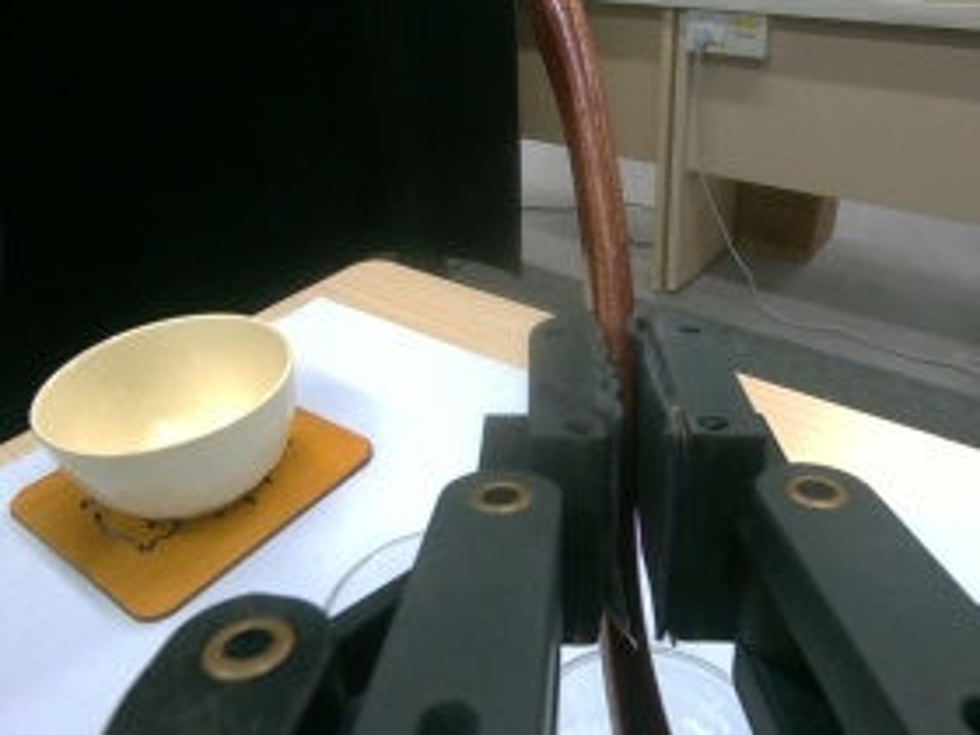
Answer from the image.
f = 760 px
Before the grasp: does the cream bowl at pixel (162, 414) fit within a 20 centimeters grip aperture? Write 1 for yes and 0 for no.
1

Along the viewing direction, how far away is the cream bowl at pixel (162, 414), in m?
It's 0.423 meters away.

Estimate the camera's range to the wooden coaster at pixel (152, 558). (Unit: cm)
The depth is 35.9 centimeters.

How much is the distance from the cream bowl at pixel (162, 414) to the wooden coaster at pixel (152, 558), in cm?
About 9.2 centimeters apart.

